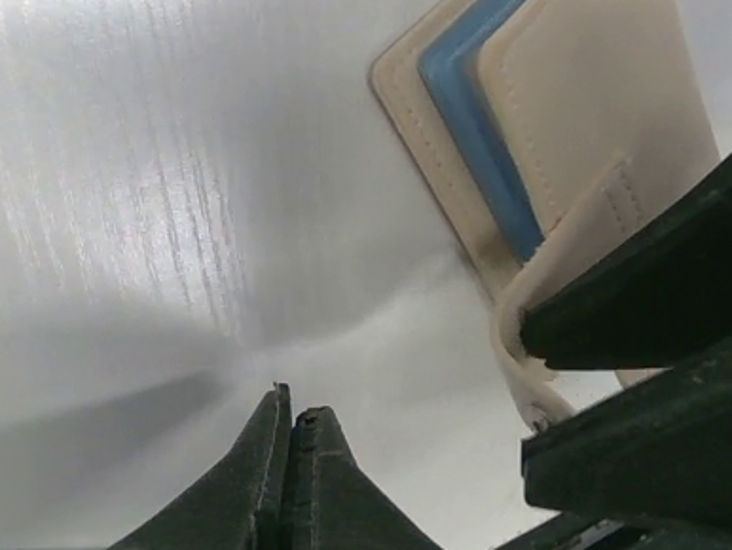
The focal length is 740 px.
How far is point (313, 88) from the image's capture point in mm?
157

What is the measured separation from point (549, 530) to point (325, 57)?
0.163 m

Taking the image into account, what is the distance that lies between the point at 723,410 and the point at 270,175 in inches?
3.76

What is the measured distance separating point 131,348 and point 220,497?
64 millimetres

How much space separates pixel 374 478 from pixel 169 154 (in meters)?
0.098

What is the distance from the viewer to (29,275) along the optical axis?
5.31 inches

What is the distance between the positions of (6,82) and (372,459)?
120 mm

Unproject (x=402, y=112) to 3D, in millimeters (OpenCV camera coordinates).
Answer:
(8, -36, 170)

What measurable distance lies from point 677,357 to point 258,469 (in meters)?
0.094

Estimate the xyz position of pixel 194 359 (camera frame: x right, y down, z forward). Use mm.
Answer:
(-37, 18, 156)

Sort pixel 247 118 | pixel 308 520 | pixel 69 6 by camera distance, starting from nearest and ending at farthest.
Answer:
1. pixel 308 520
2. pixel 69 6
3. pixel 247 118

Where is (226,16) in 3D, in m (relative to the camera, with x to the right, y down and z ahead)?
(-0.027, -0.049, 0.144)

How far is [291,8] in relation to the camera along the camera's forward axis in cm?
15.1

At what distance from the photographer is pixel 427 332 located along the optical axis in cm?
18.8

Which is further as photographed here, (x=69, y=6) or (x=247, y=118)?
(x=247, y=118)

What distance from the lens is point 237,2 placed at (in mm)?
145

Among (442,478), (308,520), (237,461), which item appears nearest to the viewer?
(308,520)

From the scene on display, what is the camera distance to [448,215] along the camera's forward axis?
0.601 feet

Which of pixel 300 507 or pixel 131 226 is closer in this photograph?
pixel 300 507

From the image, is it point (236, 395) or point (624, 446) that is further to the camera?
point (236, 395)

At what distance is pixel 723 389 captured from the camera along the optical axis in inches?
4.12

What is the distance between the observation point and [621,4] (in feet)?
0.540

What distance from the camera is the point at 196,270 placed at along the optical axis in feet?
0.499
